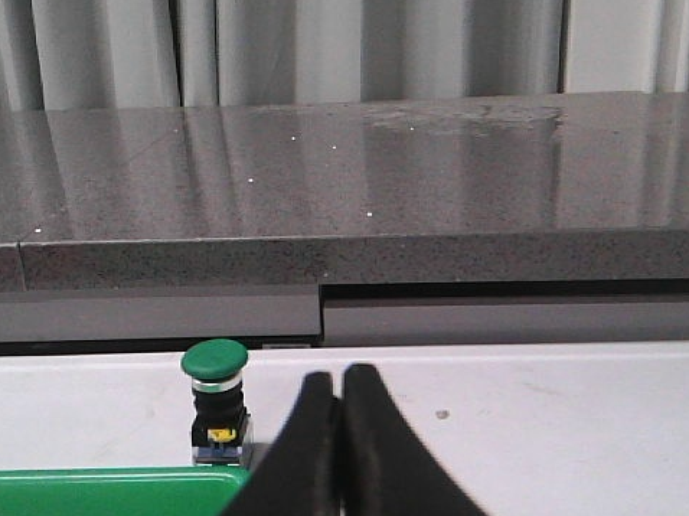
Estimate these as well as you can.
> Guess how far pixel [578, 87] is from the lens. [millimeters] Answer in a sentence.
The distance from the camera to pixel [578, 87] is 1120 millimeters.
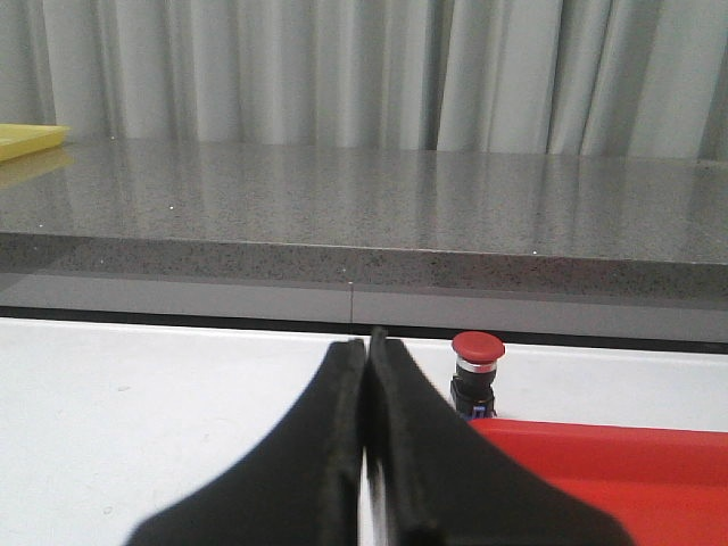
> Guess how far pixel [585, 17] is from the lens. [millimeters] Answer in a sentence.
The distance from the camera to pixel [585, 17] is 1040 millimeters.
